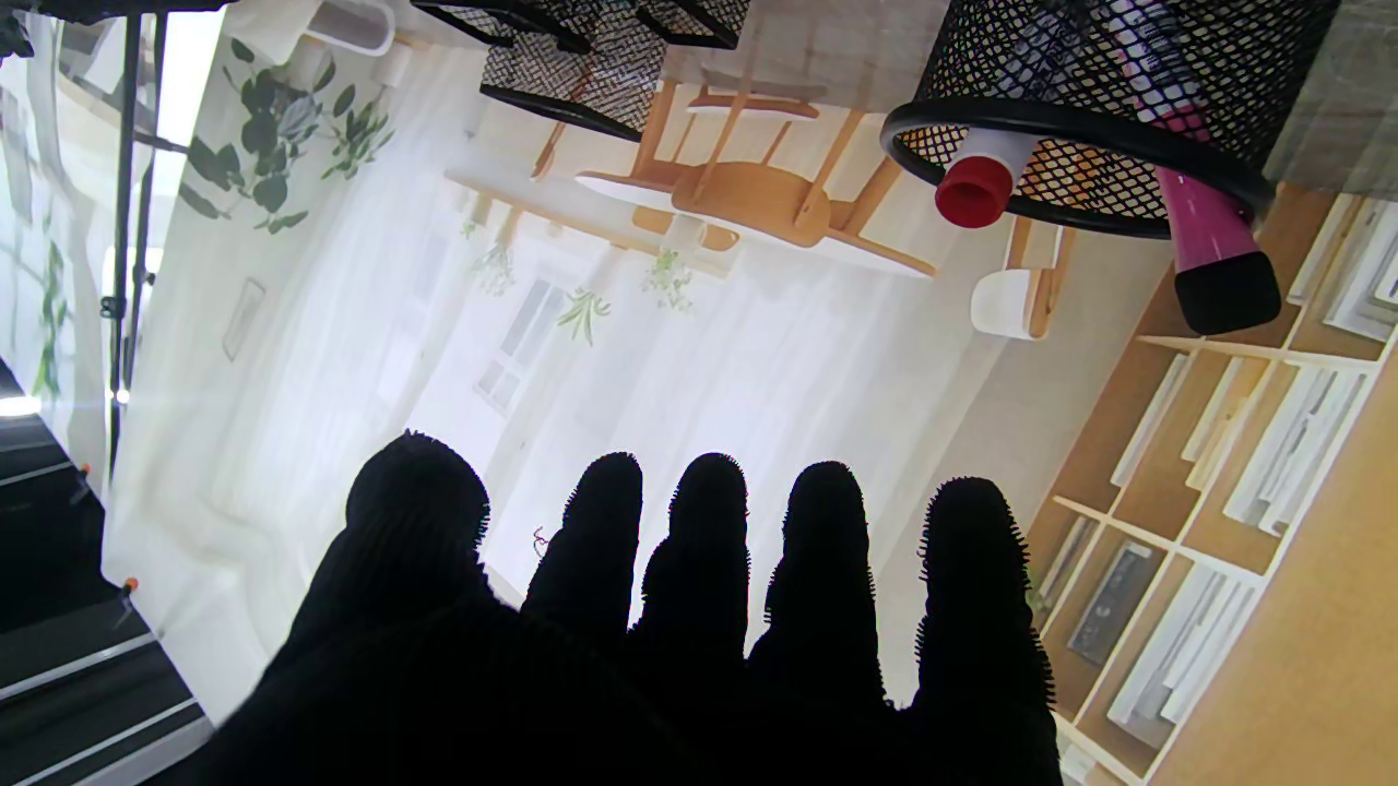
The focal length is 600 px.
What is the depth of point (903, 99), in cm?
42.9
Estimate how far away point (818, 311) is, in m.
0.472
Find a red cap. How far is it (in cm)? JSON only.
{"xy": [978, 183], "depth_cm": 12.4}
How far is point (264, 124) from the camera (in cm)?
105.0
